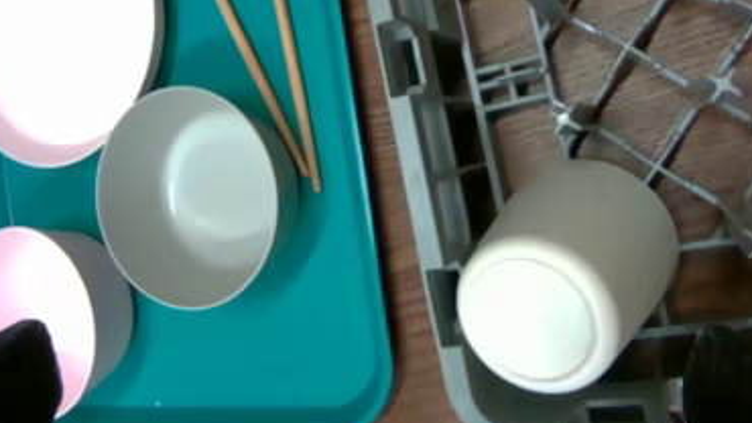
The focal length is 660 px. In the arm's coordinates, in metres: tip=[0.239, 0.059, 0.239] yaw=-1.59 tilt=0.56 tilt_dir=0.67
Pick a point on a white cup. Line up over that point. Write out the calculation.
White cup: at (568, 277)
Going straight down, the gripper lands at: (526, 215)
Offset right in the picture ≈ 0.016 m
Offset up in the picture ≈ -0.018 m
Picture right, in the arm's axes = (cos(yaw), sin(yaw)) = (cos(-1.59), sin(-1.59)) = (-0.019, -1.000)
Picture up, in the arm's axes = (-sin(yaw), cos(yaw)) = (1.000, -0.019)
Move = offset right · picture right + offset up · picture up = 0.016 · (-0.019, -1.000) + (-0.018) · (1.000, -0.019) = (-0.018, -0.016) m
Goal = tip + move = (0.239, 0.059) + (-0.018, -0.016) = (0.221, 0.043) m
Length of the move = √((-0.018)² + (-0.016)²) = 0.024 m
Lined up to begin with (within 0.02 m)? 0.024 ≥ 0.02, so no
